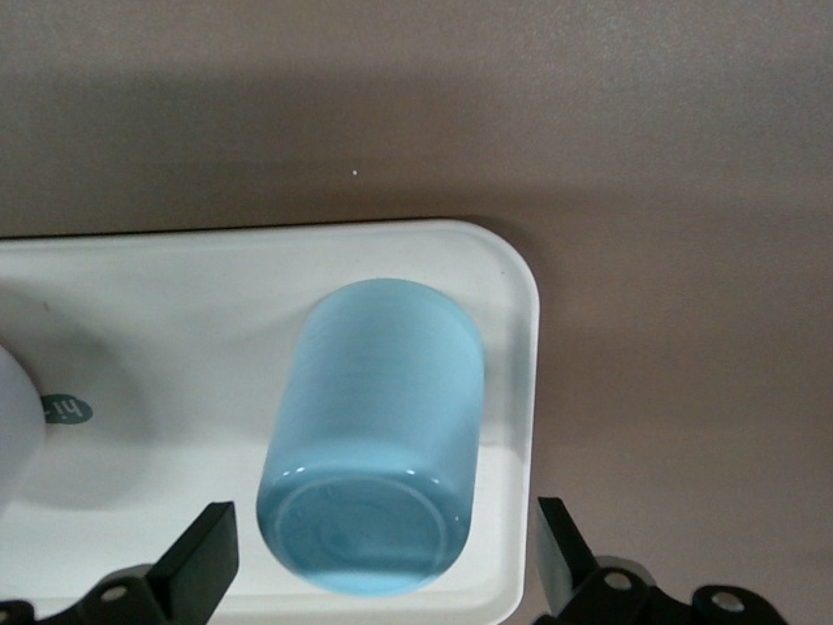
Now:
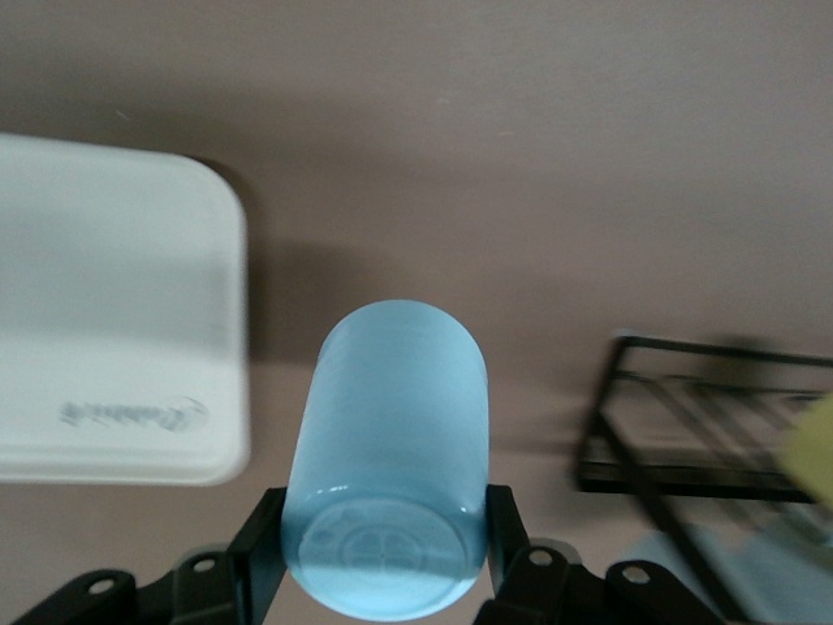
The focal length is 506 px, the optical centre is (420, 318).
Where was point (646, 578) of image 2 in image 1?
on the gripper
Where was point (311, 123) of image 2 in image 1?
[637, 133]
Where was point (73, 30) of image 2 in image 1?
[282, 60]
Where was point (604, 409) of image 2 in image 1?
out of view
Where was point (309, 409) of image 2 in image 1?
moved
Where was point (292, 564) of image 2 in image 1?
on the gripper
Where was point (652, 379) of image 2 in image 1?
out of view
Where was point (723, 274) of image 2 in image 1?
out of view
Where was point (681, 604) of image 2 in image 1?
on the gripper
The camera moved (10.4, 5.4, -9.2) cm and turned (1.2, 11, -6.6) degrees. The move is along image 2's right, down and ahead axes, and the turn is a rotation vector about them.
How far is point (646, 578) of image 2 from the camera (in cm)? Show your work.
Match in image 1: it moves with the camera, so can't triangulate
Depth ≈ 10.2 cm
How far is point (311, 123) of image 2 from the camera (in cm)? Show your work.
Match in image 1: (637, 133)
Lens distortion: small
Without the rotation = (637, 133) rotated by (-1.2, -11, 6.6) degrees = (546, 175)
Shift in x = 546 - 311 = 235 px
Pixels from centre = 546 - 420 = 126 px
Depth = (focal length * move right - pixels from centre * move ahead) / shift = (506 * 10.4 - 126 * (-9.2)) / 235 = (5262.4 - (-1159.2)) / 235 = 6421.6 / 235 = 27.3 cm
